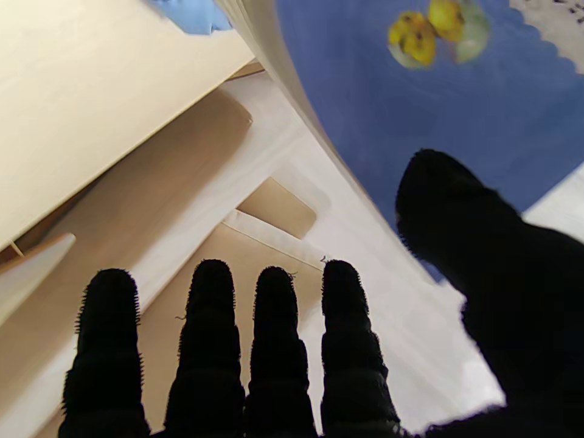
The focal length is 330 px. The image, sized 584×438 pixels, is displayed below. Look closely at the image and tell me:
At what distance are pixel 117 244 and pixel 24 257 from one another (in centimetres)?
10.9

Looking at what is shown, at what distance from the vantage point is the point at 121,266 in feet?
1.60

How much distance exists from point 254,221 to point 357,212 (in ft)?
0.65

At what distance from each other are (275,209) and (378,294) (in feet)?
0.77

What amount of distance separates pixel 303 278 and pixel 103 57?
40.5 cm

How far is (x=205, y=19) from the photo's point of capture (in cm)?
28.1

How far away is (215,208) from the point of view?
0.55 m

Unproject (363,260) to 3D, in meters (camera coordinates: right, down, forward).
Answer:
(0.129, 0.075, 0.597)

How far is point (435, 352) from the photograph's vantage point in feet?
1.84

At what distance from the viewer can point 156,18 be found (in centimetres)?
30.5

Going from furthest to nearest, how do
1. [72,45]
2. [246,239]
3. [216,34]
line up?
[246,239], [216,34], [72,45]

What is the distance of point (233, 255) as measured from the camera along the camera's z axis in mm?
545

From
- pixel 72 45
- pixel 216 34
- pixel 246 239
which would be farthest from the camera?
pixel 246 239

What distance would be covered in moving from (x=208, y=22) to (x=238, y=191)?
312mm

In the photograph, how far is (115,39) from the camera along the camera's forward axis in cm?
28.4

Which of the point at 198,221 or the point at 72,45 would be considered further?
the point at 198,221

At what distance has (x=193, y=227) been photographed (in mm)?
531

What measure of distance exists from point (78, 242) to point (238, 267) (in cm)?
23.3

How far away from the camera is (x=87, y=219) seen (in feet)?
1.61

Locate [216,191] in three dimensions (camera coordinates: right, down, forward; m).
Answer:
(-0.126, -0.045, 0.556)

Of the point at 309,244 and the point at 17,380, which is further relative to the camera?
the point at 309,244

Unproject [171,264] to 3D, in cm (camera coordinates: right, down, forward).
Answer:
(-18.3, 7.0, 51.1)

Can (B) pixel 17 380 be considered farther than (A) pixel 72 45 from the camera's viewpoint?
Yes
